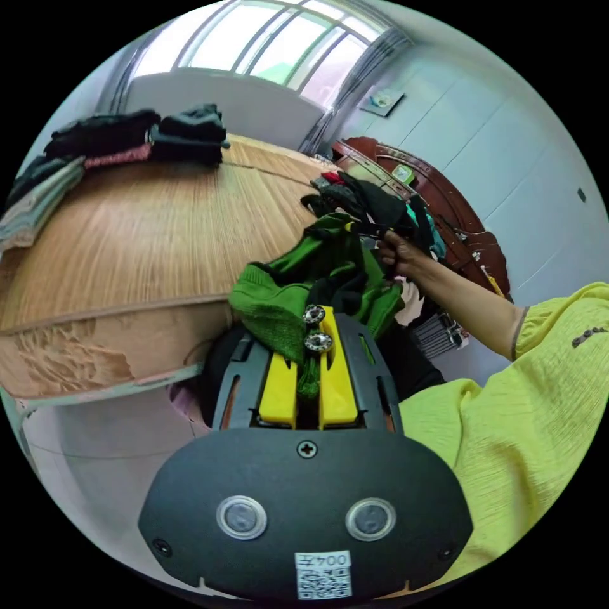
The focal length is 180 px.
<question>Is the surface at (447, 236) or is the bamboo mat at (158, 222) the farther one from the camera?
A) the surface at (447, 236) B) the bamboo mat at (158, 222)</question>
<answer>A</answer>
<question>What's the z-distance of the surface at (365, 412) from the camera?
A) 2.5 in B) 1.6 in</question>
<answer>A</answer>
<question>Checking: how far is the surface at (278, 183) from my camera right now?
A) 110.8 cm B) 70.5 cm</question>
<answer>B</answer>
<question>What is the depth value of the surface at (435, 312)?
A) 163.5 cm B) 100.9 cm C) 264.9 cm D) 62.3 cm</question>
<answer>B</answer>
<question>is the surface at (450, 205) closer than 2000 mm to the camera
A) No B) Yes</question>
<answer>B</answer>
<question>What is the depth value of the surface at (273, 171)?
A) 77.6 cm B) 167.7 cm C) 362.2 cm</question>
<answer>A</answer>
